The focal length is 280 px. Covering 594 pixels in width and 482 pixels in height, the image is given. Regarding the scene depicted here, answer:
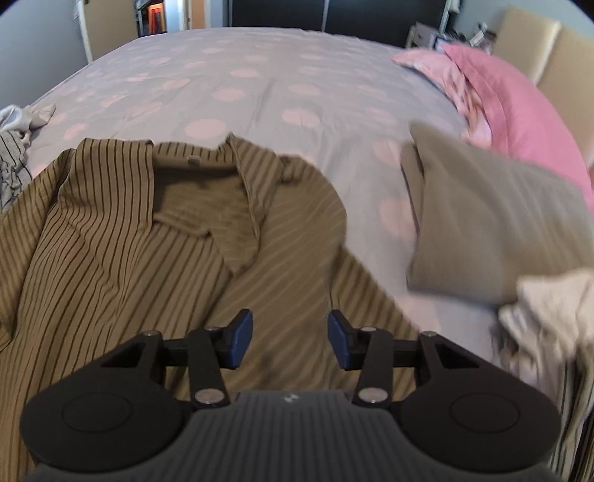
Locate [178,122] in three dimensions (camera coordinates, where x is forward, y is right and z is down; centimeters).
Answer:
(42.4, -20.8, -23.0)

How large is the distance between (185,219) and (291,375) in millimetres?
193

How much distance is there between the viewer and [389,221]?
333 mm

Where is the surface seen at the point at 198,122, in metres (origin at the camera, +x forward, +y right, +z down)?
(0.427, -0.169, -0.227)

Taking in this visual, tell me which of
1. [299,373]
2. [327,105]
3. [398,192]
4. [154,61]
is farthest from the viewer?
[154,61]

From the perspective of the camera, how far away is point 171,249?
0.26 metres

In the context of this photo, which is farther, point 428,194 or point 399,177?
point 399,177

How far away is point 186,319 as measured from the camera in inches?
8.57

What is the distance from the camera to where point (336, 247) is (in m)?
0.28

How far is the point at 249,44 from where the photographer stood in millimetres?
753

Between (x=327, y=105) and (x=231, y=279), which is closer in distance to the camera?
(x=231, y=279)

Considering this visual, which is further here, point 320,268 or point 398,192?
point 398,192

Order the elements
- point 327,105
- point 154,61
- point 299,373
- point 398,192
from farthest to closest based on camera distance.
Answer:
point 154,61 → point 327,105 → point 398,192 → point 299,373

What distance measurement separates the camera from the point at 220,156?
32.6cm

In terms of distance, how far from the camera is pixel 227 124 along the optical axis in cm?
42.6

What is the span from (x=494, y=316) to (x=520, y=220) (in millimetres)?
135

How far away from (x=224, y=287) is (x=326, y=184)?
16.9cm

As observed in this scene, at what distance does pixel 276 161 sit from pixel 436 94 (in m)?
0.65

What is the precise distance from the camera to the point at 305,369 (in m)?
0.21

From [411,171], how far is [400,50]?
101.7cm

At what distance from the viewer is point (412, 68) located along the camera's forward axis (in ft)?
2.51

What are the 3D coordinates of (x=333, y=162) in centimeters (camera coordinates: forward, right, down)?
(38.6, 5.5, -13.0)

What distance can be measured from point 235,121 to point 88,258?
1.066 ft
